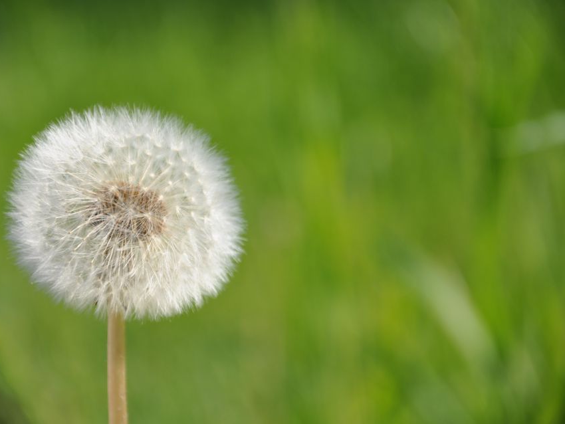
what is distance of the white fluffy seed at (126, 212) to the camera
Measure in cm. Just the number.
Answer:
21.2
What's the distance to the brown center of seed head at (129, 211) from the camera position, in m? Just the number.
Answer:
0.213
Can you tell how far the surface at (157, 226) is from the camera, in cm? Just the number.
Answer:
21.6
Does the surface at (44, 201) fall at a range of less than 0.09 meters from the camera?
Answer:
no
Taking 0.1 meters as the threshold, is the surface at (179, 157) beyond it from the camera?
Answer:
yes
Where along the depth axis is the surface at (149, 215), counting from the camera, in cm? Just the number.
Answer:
21.5
